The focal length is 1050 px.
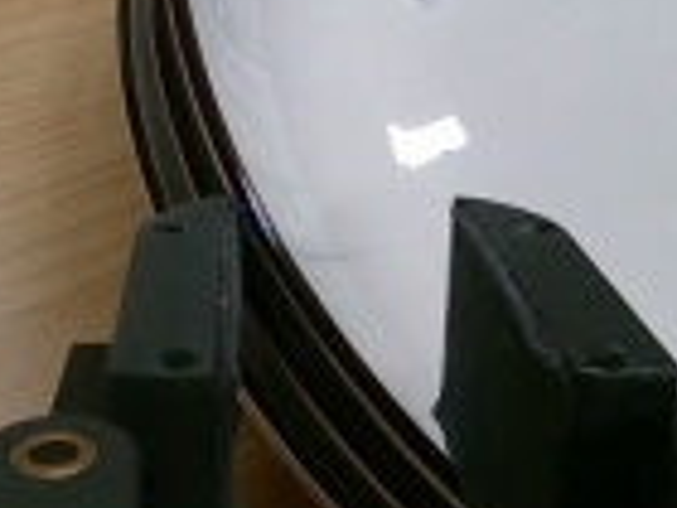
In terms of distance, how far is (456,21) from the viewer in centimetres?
17.2

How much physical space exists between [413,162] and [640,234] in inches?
1.64

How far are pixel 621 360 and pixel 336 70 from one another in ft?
0.30

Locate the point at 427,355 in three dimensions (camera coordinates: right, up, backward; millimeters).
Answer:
(11, -13, -135)

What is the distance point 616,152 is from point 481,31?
3.0cm

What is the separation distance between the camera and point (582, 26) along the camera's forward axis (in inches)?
7.28

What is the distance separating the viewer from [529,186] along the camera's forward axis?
6.56 inches

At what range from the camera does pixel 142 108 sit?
0.349ft

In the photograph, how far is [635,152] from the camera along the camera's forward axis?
0.18 metres

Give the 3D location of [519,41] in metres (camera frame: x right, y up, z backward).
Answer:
(0.030, 0.036, -0.178)

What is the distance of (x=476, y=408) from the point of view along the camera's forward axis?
0.288ft

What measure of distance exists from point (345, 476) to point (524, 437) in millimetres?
23

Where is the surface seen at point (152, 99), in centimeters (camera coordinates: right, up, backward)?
(-1.9, 1.6, -10.5)

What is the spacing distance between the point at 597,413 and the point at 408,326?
63 millimetres

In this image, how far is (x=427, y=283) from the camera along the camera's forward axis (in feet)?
0.47

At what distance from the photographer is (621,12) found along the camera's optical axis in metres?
0.19

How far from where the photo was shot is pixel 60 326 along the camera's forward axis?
0.14 meters
